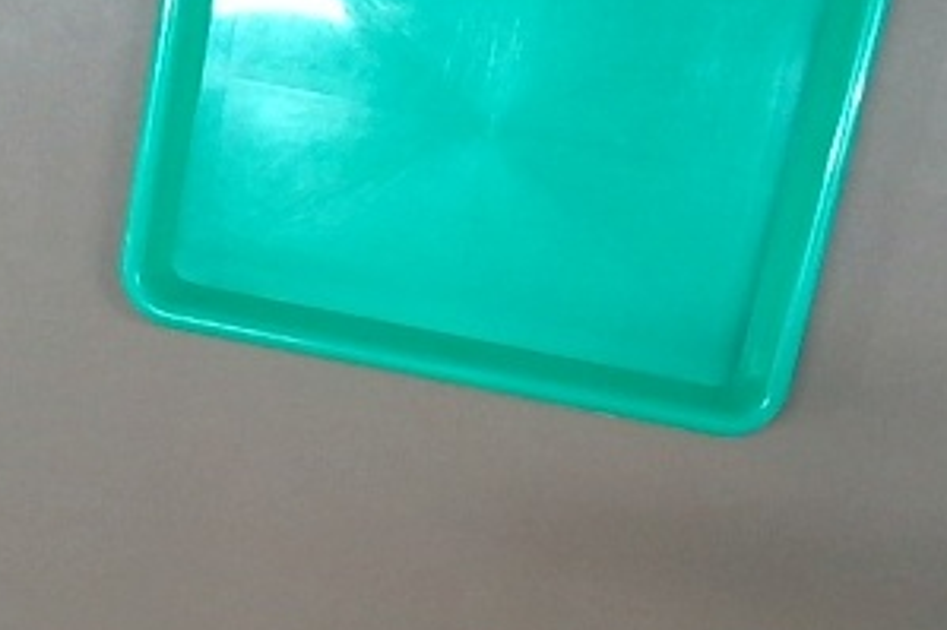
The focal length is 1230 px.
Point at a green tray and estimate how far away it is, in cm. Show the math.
Position in the image: (502, 115)
Edge pixels: (158, 50), (838, 186)
Size in pixels = sqrt((838 - 158)**2 + (186 - 50)**2) = 693 px
Actual size ~ 33.4 cm
Distance from the camera = focal length * actual size / size in pixels = 1230 * 33.4 / 693 = 59.3 cm
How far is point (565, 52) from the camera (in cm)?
60.3
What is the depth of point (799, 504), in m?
0.647
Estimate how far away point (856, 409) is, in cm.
63.7
